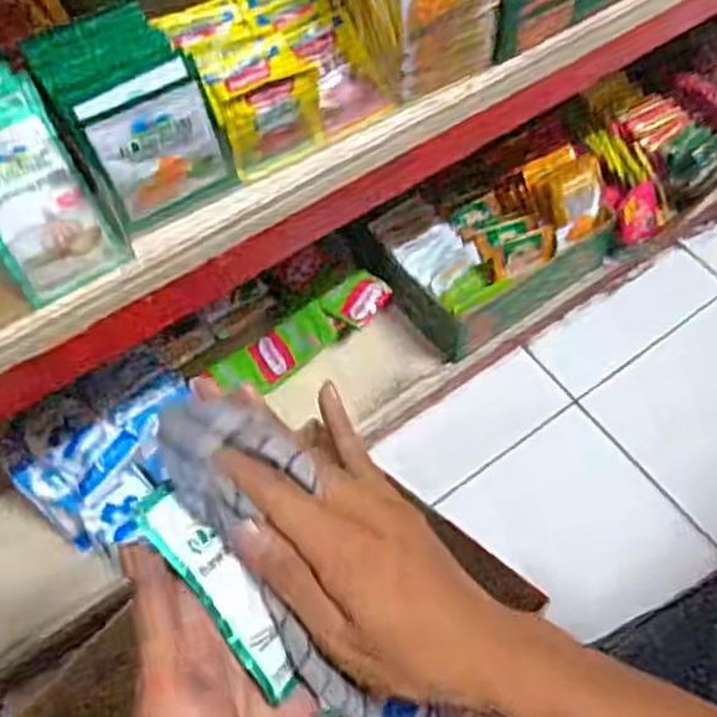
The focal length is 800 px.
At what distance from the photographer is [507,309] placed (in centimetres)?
94.0

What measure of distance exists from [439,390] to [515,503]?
205mm

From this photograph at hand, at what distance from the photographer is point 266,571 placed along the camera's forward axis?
36.3 centimetres

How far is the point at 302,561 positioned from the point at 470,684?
0.091m

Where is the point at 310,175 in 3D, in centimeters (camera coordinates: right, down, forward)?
(-3.4, -13.2, 56.6)

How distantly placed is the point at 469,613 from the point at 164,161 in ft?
1.047

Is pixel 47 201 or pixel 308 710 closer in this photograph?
pixel 308 710

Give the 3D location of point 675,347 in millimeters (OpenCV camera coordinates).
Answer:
(452, -15, 1115)

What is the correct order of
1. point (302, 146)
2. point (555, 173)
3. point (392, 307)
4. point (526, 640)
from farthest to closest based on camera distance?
1. point (392, 307)
2. point (555, 173)
3. point (302, 146)
4. point (526, 640)

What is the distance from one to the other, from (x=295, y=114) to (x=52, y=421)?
0.443 m

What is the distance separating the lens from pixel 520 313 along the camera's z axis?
38.01 inches

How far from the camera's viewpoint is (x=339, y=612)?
0.357 metres

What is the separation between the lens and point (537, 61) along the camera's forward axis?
61.7 centimetres

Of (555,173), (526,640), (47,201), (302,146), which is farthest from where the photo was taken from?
(555,173)

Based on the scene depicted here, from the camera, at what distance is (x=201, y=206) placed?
0.530m

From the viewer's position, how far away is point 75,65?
507 mm

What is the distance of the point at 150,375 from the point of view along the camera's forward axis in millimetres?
838

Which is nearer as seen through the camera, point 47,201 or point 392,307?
point 47,201

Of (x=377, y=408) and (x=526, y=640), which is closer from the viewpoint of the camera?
(x=526, y=640)

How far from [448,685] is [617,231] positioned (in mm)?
749

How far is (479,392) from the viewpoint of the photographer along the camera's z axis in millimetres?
1093

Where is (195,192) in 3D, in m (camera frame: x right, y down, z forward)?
(-0.107, -0.109, 0.523)

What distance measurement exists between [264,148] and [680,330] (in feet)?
2.564
